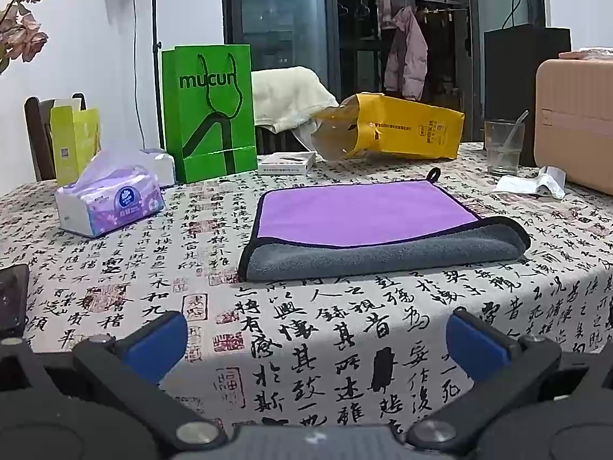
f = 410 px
<question>Which is true of the towel at (288,96) compared with the yellow bag at (369,120): it is farther from the camera, or it is closer to the camera?</question>
<answer>farther</answer>
<question>From this view, does the yellow bag at (369,120) appear narrower than 6 centimetres? (yes/no)</question>
<answer>No</answer>
